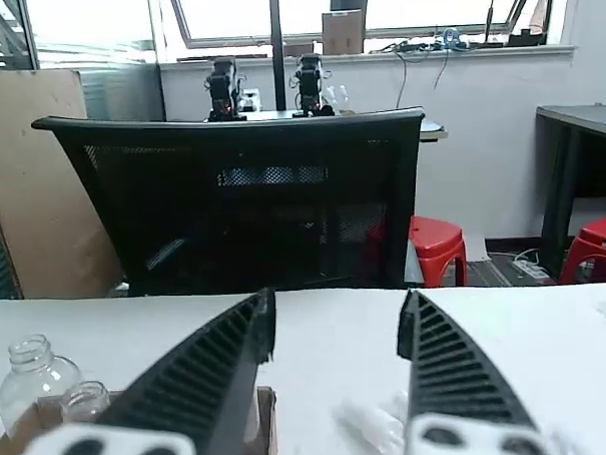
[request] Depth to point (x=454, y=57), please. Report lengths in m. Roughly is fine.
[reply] 1.9
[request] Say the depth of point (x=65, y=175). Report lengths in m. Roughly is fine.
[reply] 1.0
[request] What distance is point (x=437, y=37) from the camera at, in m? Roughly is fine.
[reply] 2.0
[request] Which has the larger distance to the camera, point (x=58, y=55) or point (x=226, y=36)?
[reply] point (x=226, y=36)
